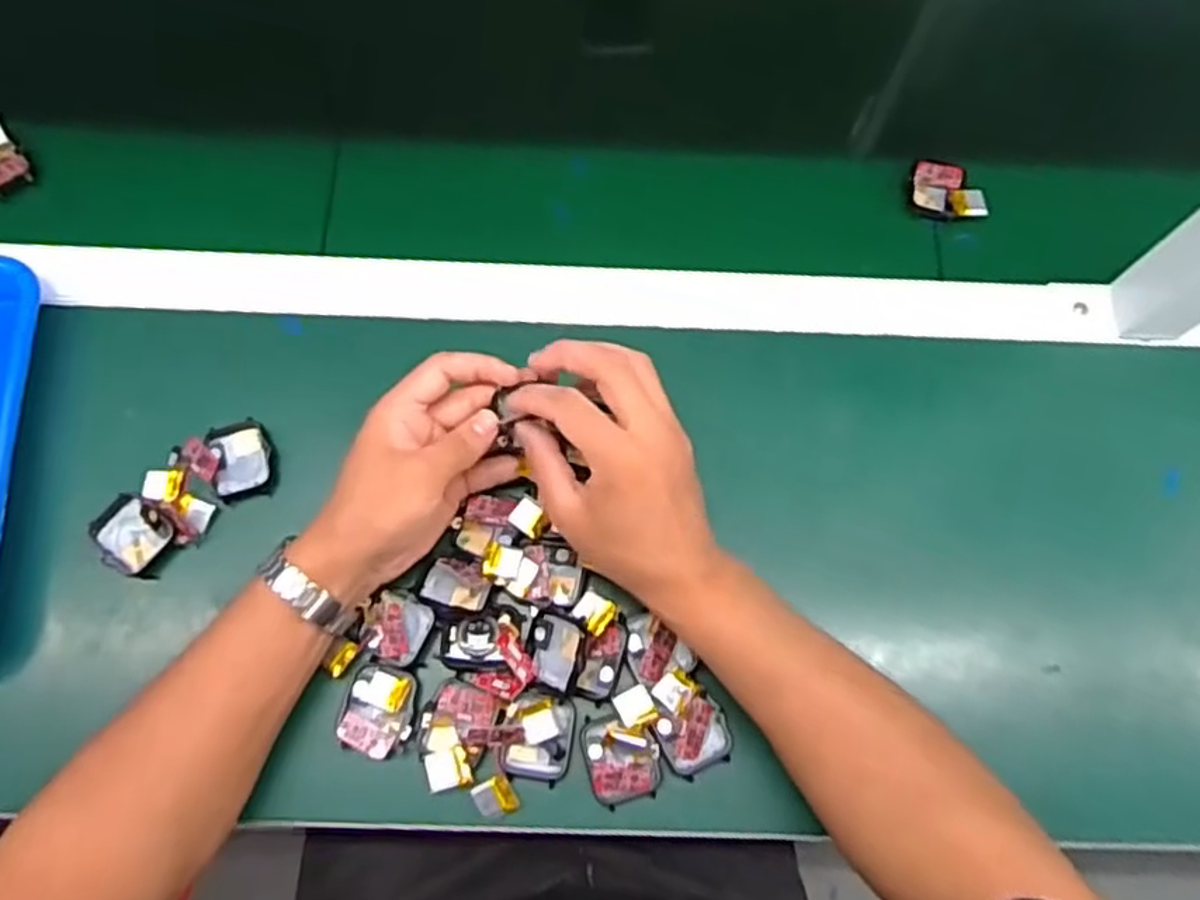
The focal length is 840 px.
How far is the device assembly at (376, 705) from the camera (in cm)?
45.9
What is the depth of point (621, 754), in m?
0.447
